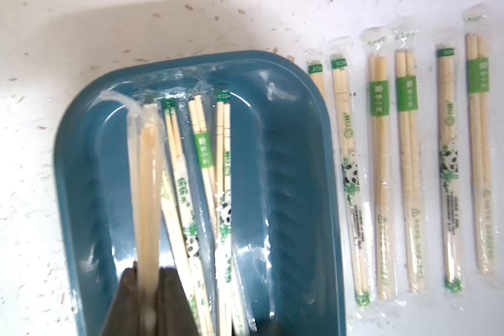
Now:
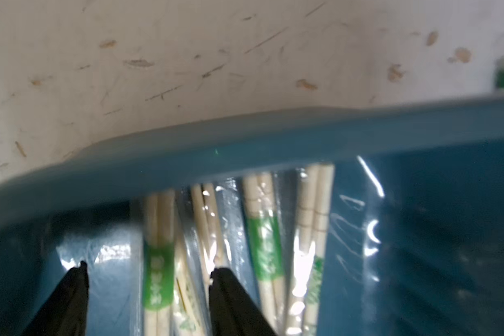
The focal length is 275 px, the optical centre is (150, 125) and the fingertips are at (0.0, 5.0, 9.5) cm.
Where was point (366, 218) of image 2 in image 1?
[255, 135]
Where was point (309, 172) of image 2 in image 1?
[218, 107]
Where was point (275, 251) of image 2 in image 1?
[207, 150]
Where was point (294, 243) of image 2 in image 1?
[216, 142]
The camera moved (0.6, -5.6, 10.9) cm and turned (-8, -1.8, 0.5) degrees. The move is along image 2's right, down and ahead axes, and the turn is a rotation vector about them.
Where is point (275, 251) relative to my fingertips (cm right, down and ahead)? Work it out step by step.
In image 1: (207, 150)
Lens distortion: small
Without the rotation = (207, 150) rotated by (8, 1.8, -0.5) degrees = (216, 111)
Shift in y = 111 - 251 = -140 px
Pixels from centre = 111 - 125 = -14 px
Depth = (focal length * move down - pixels from centre * move ahead) / shift = (275 * (-5.6) - (-14) * 10.9) / (-140) = (-1540 - (-152.6)) / (-140) = -1387.4 / (-140) = 9.9 cm
Right of the camera ≈ 4.5 cm
Down from the camera ≈ 4.3 cm
Offset = (right, down, depth) - fingertips = (4.5, 4.3, 9.9) - (0.0, 5.0, 9.5) = (4.5, -0.7, 0.4) cm
Between the fingers? maybe
